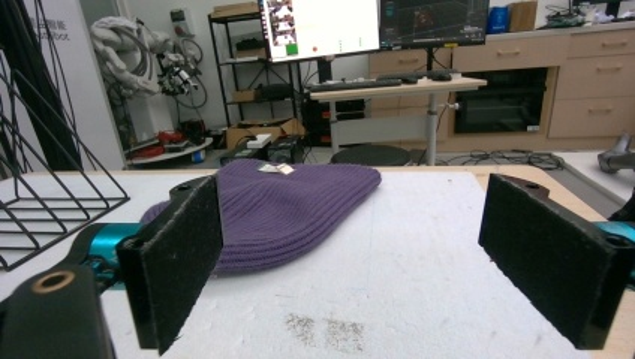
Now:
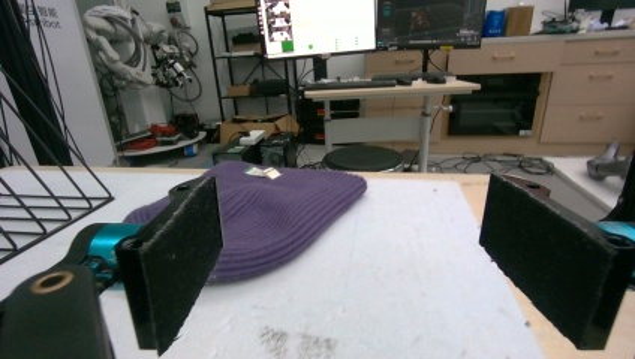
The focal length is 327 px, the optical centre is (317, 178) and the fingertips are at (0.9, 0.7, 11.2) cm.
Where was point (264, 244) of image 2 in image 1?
[283, 235]
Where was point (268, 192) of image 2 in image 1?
[283, 186]
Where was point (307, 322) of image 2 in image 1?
[332, 308]
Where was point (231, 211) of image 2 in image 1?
[248, 205]
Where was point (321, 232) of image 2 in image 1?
[339, 223]
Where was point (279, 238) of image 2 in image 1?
[298, 229]
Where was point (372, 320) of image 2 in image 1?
[397, 305]
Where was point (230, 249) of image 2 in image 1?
[250, 240]
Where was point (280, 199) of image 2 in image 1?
[296, 192]
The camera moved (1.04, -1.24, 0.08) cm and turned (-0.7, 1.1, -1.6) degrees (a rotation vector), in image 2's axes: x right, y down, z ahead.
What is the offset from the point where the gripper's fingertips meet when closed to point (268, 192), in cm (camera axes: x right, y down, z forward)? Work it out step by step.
In image 1: (283, 186)
Lens distortion: small
With the camera's turn undone = (283, 186) rotated by (0.7, -1.1, 1.6) degrees = (276, 181)
Disparity in y = 181 - 192 = -11 px
Pixels from centre = 181 - 178 = 3 px
Depth = (focal length · move down - pixels from centre · move ahead) / disparity = (327 · (-1.24) - 3 · 0.08) / (-11) = (-405.48 - 0.24) / (-11) = -405.72 / (-11) = 36.9 cm
Right of the camera = (x - centre x) · depth / focal length = (268 - 317) · 36.9 / 327 = -5.5 cm
Down from the camera = (y - centre y) · depth / focal length = (192 - 178) · 36.9 / 327 = 1.6 cm
Offset = (right, down, depth) - fingertips = (-5.5, 1.6, 36.9) - (0.9, 0.7, 11.2) = (-6.4, 0.9, 25.7) cm
Between the fingers? no
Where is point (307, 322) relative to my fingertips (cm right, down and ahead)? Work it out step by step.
In image 1: (332, 308)
Lens distortion: small
With the camera's turn undone = (332, 308) rotated by (0.7, -1.1, 1.6) degrees = (322, 304)
Disparity in y = 304 - 322 = -18 px
Pixels from centre = 304 - 178 = 126 px
Depth = (focal length · move down - pixels from centre · move ahead) / disparity = (327 · (-1.24) - 126 · 0.08) / (-18) = (-405.48 - 10.08) / (-18) = -415.56 / (-18) = 23.1 cm
Right of the camera = (x - centre x) · depth / focal length = (307 - 317) · 23.1 / 327 = -0.7 cm
Down from the camera = (y - centre y) · depth / focal length = (322 - 178) · 23.1 / 327 = 10.2 cm
Offset = (right, down, depth) - fingertips = (-0.7, 10.2, 23.1) - (0.9, 0.7, 11.2) = (-1.6, 9.5, 11.9) cm
Between the fingers? no
